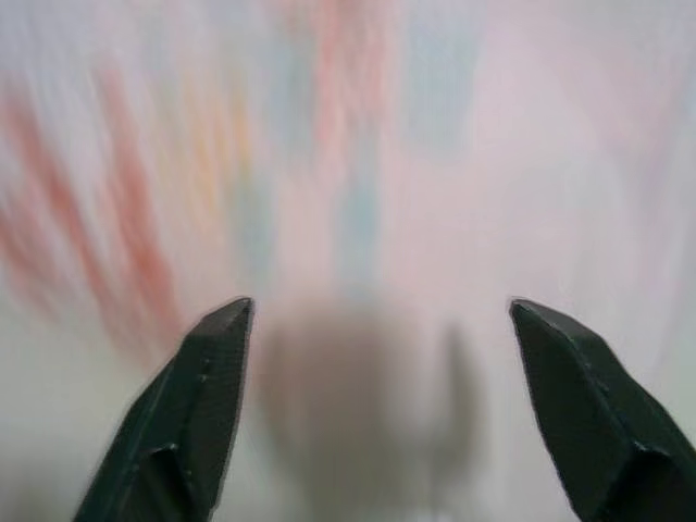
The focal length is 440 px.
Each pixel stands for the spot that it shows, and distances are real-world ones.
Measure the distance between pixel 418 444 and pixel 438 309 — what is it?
58mm

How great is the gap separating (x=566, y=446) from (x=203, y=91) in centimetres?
21.5

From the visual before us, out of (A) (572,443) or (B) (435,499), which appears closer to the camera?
(A) (572,443)

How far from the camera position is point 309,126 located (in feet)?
0.684

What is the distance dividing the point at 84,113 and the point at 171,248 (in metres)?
0.091

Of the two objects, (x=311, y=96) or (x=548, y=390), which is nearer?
(x=548, y=390)

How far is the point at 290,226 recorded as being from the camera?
20.0 cm

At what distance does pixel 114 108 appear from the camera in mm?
231

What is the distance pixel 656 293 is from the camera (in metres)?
0.195

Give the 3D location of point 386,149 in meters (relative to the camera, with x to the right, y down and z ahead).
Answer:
(0.018, -0.048, 0.203)

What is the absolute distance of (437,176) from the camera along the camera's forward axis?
0.649 ft

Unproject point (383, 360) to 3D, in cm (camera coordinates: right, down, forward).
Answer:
(1.5, 4.6, 18.9)

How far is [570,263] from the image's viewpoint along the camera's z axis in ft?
0.624

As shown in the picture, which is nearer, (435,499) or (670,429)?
(670,429)

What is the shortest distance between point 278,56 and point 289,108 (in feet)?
0.100

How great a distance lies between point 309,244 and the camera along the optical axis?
0.197m

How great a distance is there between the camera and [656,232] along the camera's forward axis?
0.644ft

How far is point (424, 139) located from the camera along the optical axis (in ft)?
0.664

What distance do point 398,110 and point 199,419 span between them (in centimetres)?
17.1

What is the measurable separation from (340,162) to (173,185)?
0.279 ft

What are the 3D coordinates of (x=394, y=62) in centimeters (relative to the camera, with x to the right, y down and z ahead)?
(2.2, -9.3, 21.4)
